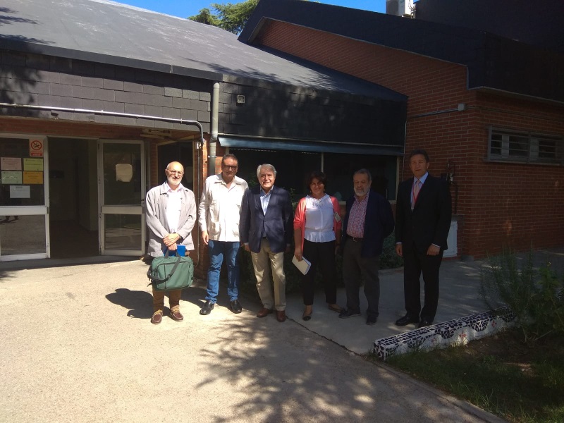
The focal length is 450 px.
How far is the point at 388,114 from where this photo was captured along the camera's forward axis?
8.91 metres

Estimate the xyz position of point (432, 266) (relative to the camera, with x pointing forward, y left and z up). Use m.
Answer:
(4.68, -1.56, -0.57)

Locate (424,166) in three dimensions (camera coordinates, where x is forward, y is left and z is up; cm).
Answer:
(460, -145, 46)

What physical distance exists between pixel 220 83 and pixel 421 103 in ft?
14.2

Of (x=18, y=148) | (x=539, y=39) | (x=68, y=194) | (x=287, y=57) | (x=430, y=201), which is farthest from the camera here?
(x=68, y=194)

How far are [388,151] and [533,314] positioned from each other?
5.04 m

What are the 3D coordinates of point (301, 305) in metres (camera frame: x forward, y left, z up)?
(5.66, -0.24, -1.18)

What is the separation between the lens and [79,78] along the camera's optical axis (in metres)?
5.91

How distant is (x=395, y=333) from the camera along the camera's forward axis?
4.73 metres

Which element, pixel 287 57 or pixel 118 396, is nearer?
pixel 118 396

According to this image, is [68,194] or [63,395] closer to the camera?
[63,395]

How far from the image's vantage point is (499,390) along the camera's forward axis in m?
3.60

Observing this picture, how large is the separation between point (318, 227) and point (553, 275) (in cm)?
237

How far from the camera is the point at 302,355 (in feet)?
13.9

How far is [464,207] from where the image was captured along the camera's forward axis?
27.0 ft

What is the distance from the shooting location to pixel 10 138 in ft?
25.0

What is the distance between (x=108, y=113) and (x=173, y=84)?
103 cm

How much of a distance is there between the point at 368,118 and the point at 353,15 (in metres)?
3.38

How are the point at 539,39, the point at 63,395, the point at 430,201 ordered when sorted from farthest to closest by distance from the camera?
the point at 539,39 > the point at 430,201 > the point at 63,395

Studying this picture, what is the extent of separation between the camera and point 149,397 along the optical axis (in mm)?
3404

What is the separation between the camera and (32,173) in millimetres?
7824

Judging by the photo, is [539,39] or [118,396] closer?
[118,396]

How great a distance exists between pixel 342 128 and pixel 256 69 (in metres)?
2.04
